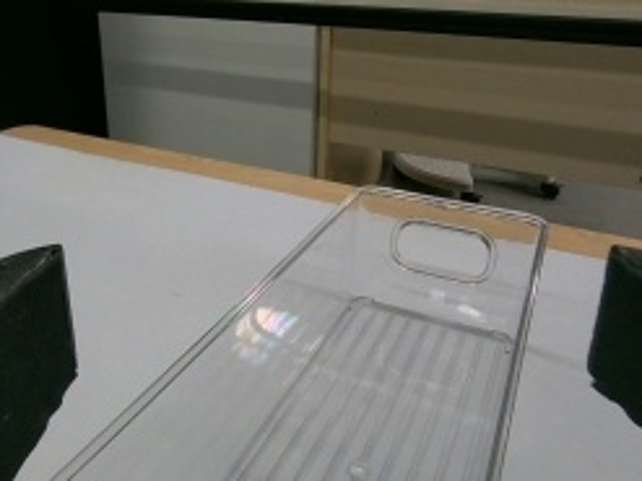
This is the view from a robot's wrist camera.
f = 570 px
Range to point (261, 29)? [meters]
Roughly 1.535 meters.

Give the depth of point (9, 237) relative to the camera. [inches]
15.7 inches or so.

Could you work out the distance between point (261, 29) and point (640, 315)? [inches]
Close to 62.1 inches.

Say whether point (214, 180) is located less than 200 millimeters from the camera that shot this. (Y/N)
N.

